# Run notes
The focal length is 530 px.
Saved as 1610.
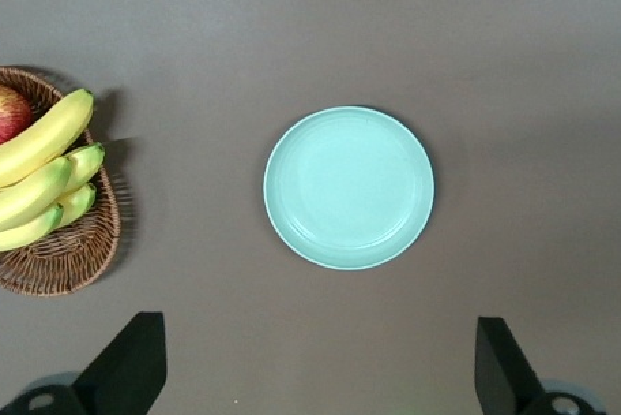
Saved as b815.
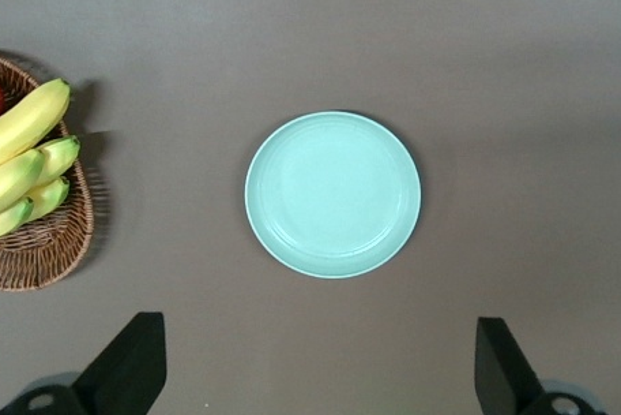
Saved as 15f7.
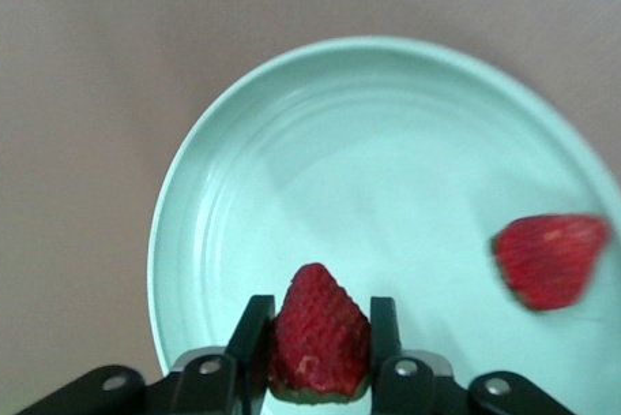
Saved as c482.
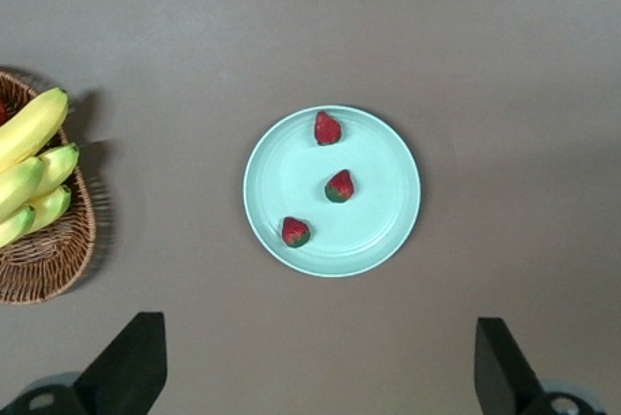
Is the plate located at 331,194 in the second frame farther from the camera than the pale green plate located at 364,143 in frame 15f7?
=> yes
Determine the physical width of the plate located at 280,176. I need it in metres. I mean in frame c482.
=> 0.202 meters
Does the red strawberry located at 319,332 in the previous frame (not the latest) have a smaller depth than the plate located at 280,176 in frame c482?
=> yes
